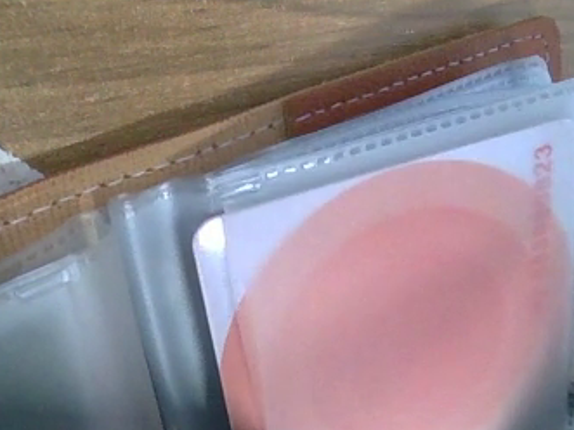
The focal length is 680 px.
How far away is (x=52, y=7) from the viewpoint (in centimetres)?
7.0

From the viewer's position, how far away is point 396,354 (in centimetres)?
9.2

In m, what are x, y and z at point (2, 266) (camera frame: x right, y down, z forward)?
(-0.028, 0.005, 0.065)

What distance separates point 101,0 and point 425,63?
4.8 centimetres

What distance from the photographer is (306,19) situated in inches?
3.61

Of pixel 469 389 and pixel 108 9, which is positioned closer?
pixel 108 9

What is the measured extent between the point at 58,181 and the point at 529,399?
0.257 feet

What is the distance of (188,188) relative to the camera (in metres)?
0.08

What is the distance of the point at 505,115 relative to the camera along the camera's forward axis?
3.50 inches

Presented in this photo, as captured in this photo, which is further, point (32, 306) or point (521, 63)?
point (521, 63)

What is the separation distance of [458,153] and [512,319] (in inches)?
1.11

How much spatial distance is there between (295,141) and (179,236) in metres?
0.02

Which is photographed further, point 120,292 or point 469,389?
point 469,389

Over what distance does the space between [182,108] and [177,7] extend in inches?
0.45

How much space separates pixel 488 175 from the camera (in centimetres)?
9.0

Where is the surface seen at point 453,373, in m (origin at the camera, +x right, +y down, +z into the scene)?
(0.024, 0.023, 0.097)

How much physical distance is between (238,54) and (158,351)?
38 millimetres

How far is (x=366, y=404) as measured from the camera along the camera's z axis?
92mm

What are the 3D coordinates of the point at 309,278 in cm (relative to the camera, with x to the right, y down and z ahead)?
(0.3, 0.8, 8.3)

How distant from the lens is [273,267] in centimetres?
8.0

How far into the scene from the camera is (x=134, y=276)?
0.07m
